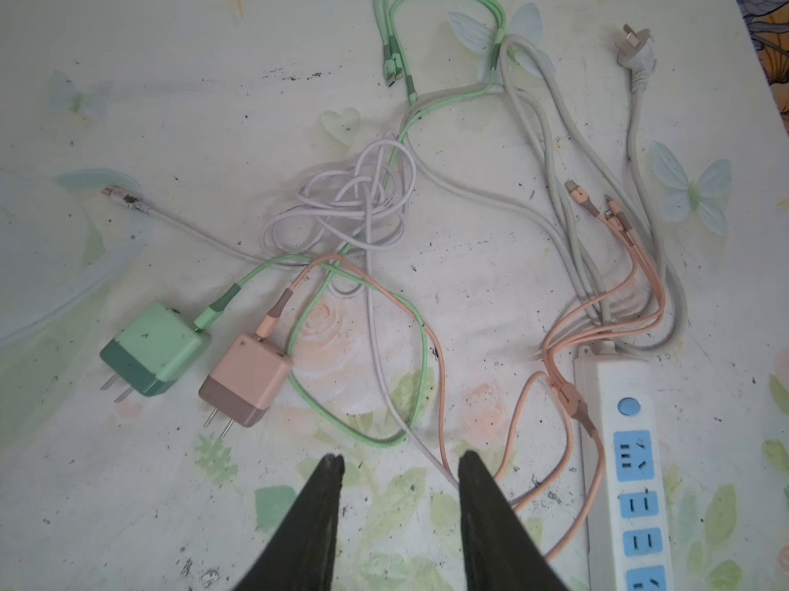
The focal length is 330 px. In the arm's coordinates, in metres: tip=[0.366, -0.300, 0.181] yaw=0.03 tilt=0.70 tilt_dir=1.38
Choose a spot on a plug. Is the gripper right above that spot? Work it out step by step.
Plug: pixel (152, 351)
Where the gripper would land: (359, 404)
Gap right in the picture ≈ -0.133 m
Gap up in the picture ≈ 0.035 m
Picture right, in the arm's axes = (cos(yaw), sin(yaw)) = (cos(0.03), sin(0.03)) = (1.000, 0.030)
Picture up, in the arm's axes = (-sin(yaw), cos(yaw)) = (-0.030, 1.000)
Move = gap right · picture right + gap up · picture up = -0.133 · (1.000, 0.030) + 0.035 · (-0.030, 1.000) = (-0.134, 0.031) m
Goal = tip + move = (0.366, -0.300) + (-0.134, 0.031) = (0.232, -0.269) m
Distance to move = √((-0.134)² + 0.031²) = 0.138 m
Lined up (within 0.02 m)? 0.138 ≥ 0.02, so no
